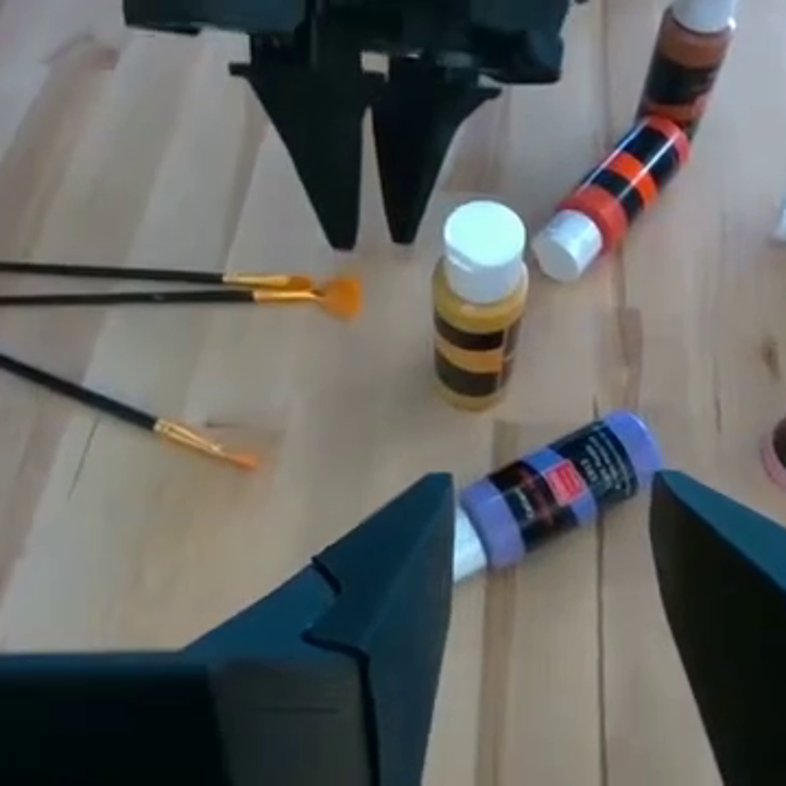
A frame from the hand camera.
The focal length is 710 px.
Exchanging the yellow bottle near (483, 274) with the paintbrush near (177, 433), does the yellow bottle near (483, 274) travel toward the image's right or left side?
left
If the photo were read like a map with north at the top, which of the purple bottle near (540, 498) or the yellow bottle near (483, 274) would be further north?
the yellow bottle
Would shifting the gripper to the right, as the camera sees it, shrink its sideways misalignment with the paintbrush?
no
